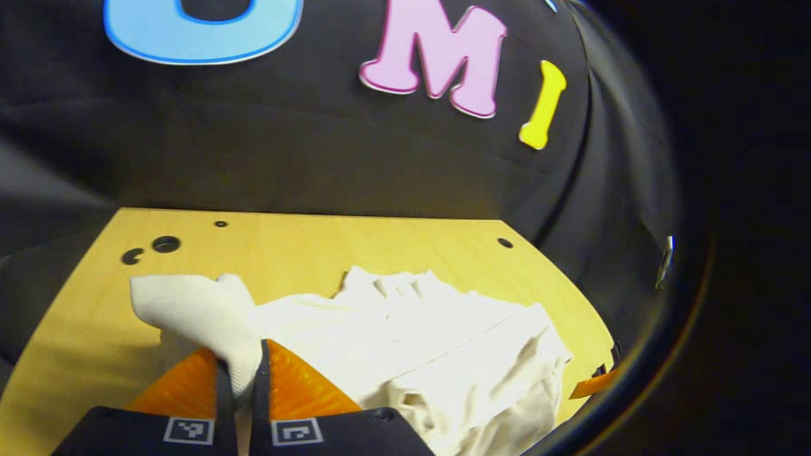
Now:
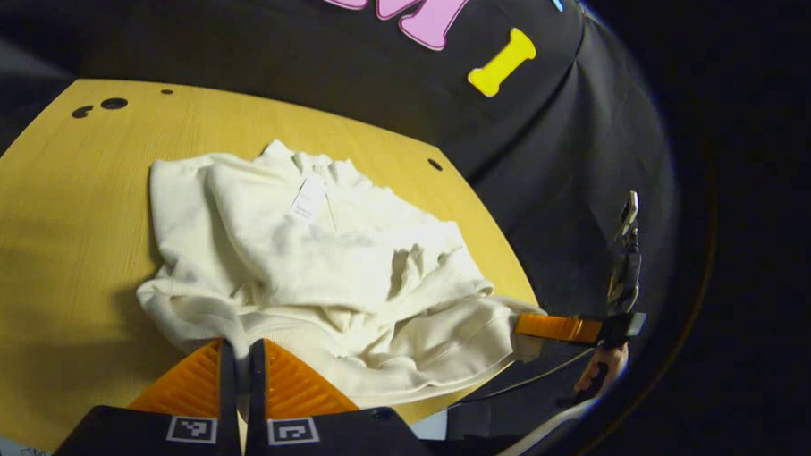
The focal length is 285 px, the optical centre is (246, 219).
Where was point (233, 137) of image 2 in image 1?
[305, 271]
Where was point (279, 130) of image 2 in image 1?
[352, 255]
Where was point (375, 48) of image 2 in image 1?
[431, 134]
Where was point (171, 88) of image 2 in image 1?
[224, 218]
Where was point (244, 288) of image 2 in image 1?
hidden
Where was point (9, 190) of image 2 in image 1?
[60, 350]
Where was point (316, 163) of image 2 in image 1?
[399, 283]
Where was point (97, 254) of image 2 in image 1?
hidden
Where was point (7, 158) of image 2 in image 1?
[52, 307]
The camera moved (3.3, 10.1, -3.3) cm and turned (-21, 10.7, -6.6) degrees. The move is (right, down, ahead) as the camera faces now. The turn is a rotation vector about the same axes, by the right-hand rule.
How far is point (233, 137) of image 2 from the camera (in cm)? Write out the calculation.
Same point in image 1: (305, 271)
Lens distortion: too large to triangulate
Depth ~ 48.7 cm
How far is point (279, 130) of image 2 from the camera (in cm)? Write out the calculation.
Same point in image 1: (352, 255)
Lens distortion: too large to triangulate
Depth ~ 54.2 cm
